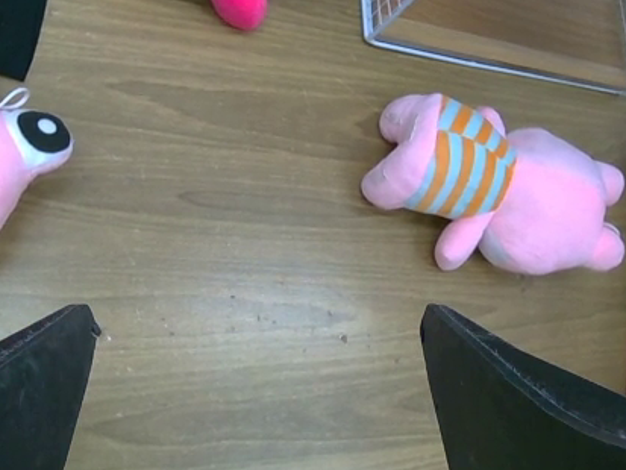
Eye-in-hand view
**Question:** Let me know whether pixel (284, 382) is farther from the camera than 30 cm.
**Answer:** yes

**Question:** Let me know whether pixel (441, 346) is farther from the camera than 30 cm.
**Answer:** no

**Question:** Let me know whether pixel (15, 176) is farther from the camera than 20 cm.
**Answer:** yes

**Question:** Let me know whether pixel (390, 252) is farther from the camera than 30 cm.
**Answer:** yes

